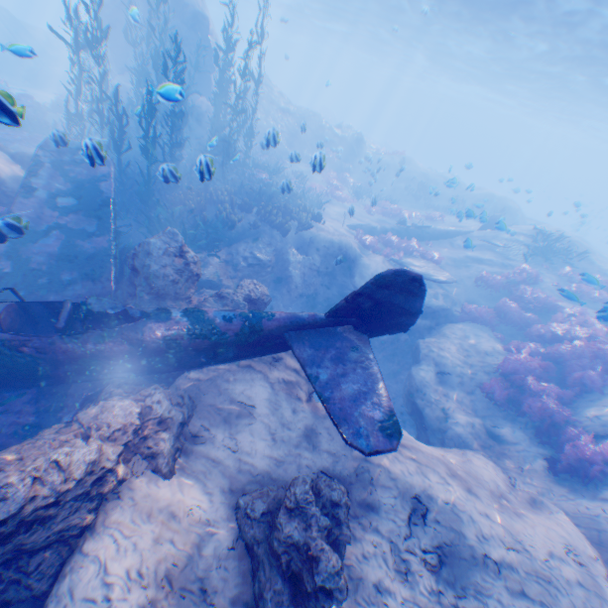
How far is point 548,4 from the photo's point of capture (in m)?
16.5

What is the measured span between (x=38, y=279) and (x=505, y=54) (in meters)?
36.3

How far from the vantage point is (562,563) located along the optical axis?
4992mm

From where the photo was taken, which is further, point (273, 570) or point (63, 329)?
point (63, 329)

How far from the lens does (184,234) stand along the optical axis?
10676 mm

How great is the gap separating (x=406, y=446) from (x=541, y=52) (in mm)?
31468

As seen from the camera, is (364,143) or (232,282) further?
(364,143)

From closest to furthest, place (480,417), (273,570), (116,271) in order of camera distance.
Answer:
(273,570) < (116,271) < (480,417)

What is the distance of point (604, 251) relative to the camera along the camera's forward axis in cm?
4387

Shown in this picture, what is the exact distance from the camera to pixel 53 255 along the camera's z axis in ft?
24.4

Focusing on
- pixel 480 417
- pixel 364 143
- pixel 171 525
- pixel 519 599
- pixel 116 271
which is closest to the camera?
pixel 171 525

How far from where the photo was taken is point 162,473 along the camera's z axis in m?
4.59

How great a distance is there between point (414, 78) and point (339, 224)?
57461 millimetres

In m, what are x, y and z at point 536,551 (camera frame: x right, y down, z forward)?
(3.77, 4.03, 5.08)

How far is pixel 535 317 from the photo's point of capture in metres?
13.6

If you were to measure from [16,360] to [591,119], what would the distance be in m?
57.7

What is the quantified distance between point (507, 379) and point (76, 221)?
44.9 ft

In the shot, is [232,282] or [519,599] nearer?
[519,599]

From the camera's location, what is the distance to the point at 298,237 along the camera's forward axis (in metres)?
14.9

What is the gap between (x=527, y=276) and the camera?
16346 mm

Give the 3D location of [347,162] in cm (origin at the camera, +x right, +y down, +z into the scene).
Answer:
(394, -1278, 2872)

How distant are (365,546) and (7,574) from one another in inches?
177

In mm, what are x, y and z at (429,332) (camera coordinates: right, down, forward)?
(5585, 1275, 14005)
